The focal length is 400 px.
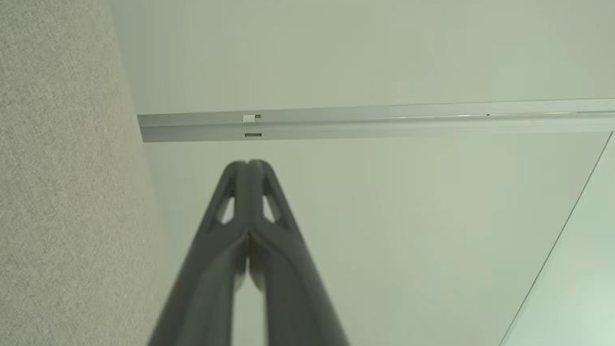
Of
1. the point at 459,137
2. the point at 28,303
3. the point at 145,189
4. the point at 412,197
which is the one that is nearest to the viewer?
the point at 28,303

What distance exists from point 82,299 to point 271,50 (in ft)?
1.771

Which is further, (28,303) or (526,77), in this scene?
(526,77)

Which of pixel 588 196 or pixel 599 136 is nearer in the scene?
pixel 599 136

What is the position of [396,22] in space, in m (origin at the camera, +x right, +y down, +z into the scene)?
(0.153, -0.259, 0.685)

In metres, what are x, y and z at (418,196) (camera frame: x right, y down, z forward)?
(0.250, 0.050, 0.944)

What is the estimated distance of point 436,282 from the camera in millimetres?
1142

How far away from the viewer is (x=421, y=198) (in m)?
0.951

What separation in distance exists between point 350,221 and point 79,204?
2.509ft

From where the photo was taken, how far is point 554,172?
3.067 ft

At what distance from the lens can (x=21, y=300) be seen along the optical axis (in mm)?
202

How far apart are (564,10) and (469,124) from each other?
243 millimetres

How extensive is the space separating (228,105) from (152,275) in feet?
1.335

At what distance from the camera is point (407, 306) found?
1.191m

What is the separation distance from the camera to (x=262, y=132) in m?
0.805

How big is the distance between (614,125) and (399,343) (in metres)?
0.820

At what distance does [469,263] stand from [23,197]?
109.6 centimetres

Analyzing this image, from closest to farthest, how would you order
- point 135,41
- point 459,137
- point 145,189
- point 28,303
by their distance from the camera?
point 28,303 < point 145,189 < point 135,41 < point 459,137

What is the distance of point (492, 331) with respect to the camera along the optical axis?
50.09 inches

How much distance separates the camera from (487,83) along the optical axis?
30.58 inches

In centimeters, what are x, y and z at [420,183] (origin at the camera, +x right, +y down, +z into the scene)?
(24.8, 2.0, 92.0)

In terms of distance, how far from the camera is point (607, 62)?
0.777 meters
